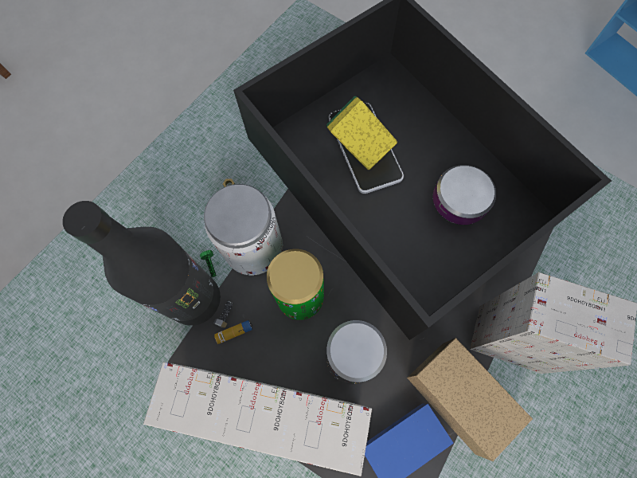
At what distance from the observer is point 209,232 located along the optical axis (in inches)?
20.33

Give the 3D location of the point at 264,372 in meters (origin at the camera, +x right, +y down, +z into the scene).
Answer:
(-0.072, 0.179, 0.585)

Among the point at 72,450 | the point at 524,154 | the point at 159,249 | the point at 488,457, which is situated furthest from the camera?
the point at 524,154

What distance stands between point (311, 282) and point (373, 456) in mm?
222

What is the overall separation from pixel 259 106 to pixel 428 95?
286mm

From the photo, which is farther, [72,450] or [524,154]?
[524,154]

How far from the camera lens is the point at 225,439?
40.6cm

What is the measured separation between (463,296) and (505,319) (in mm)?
52

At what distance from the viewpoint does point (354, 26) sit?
2.088 feet

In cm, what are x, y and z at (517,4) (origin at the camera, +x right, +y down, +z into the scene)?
(91.7, -107.8, 200.4)

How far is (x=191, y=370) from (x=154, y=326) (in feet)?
0.685

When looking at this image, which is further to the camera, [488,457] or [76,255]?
[76,255]

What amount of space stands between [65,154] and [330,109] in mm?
1499

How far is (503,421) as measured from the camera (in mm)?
500

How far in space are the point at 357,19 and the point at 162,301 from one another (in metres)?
0.476

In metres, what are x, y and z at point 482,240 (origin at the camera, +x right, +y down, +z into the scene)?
(0.241, 0.003, 0.638)

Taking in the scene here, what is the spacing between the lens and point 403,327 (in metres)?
0.582

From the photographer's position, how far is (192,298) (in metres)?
0.512

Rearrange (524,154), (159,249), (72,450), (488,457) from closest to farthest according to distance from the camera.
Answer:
(159,249)
(488,457)
(72,450)
(524,154)

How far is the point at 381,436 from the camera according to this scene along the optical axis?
526mm

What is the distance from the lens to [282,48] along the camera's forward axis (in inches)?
30.24

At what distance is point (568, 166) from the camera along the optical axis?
1.875 feet
